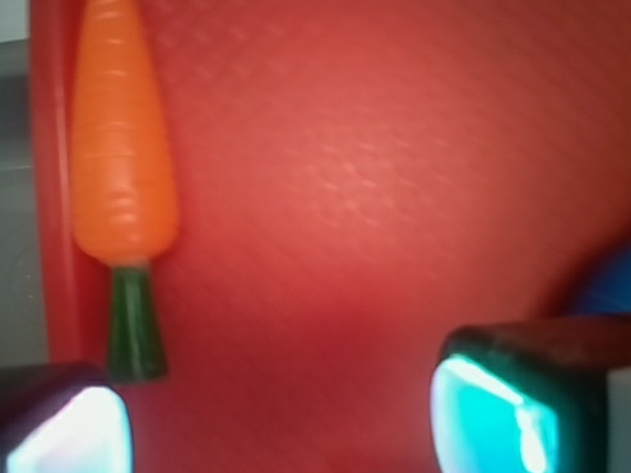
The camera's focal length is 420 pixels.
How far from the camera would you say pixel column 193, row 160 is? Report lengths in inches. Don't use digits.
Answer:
five inches
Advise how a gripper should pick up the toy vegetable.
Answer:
Close the fingers across the narrow width of its orange body and lift it straight up.
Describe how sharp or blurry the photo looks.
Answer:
Slightly blurry and soft
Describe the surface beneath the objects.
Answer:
A red, textured tray-like surface
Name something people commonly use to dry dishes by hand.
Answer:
A dish towel
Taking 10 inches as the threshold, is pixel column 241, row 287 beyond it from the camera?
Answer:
no
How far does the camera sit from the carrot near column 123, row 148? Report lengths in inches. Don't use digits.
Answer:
four inches
